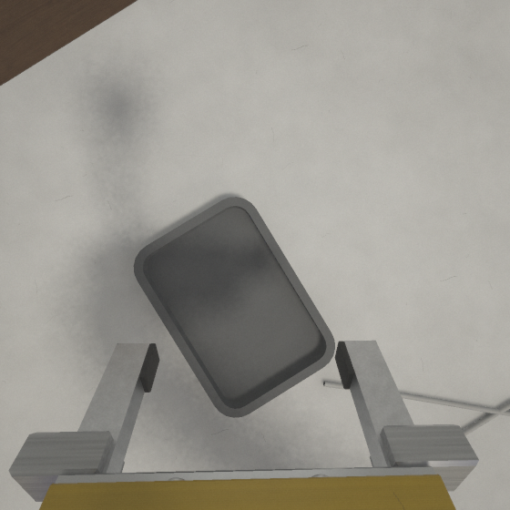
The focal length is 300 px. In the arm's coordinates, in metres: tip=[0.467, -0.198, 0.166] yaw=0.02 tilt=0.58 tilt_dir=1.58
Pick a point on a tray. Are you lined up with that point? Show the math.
Tray: at (234, 307)
Going straight down, the gripper lands at: (246, 306)
Gap right in the image ≈ -0.009 m
Gap up in the image ≈ 0.000 m
Image right, in the arm's axes = (cos(yaw), sin(yaw)) = (cos(0.02), sin(0.02)) = (1.000, 0.020)
Image up, in the arm's axes = (-sin(yaw), cos(yaw)) = (-0.020, 1.000)
Move = gap right · image right + gap up · image up = -0.009 · (1.000, 0.020) + 0.000 · (-0.020, 1.000) = (-0.009, 0.000) m
Target = tip + move = (0.467, -0.198) + (-0.009, 0.000) = (0.458, -0.198) m
Length of the move = √((-0.009)² + 0.000²) = 0.009 m
Lined up (within 0.02 m)? 0.009 < 0.02, so yes
